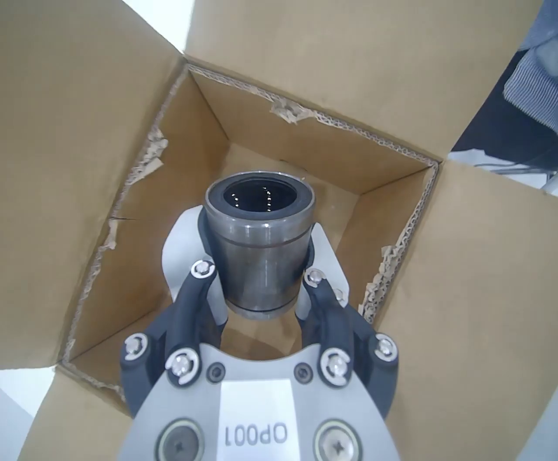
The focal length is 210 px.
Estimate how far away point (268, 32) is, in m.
0.14
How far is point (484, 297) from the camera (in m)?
0.12
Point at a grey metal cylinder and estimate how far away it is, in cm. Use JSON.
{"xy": [259, 256], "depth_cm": 9.1}
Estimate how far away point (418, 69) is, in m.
0.14
